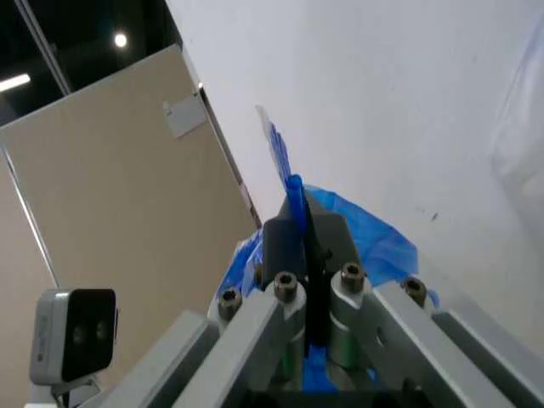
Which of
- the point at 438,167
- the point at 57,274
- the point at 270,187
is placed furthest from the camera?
the point at 57,274

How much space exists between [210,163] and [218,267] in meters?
0.62

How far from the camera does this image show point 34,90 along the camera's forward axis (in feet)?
11.89

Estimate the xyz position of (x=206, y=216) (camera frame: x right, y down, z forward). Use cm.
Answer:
(-48.8, 6.8, 215.3)

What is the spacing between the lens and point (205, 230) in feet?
7.01

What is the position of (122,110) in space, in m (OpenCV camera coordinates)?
(-1.092, -0.523, 2.038)

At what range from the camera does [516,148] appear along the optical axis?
243mm

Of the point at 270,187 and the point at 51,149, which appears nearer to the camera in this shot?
the point at 270,187

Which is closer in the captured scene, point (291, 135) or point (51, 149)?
point (291, 135)

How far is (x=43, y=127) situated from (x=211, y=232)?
1.27m

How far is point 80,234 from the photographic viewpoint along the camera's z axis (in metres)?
1.89

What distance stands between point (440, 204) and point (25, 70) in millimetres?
4884

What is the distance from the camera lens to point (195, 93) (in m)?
2.22

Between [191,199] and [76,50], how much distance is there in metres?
2.97

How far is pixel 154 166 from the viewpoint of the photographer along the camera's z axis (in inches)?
81.54

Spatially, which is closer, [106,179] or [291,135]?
[291,135]

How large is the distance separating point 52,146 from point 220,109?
1.74 meters

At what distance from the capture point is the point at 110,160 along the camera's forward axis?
1.98 metres

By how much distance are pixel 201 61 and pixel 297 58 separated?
0.44 m

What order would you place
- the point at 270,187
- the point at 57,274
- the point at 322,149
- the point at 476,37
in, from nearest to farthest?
1. the point at 476,37
2. the point at 322,149
3. the point at 270,187
4. the point at 57,274

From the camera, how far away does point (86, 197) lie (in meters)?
1.92

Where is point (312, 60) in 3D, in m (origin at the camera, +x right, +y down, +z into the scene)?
(0.069, -0.174, 0.444)

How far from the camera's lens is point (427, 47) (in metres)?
0.30
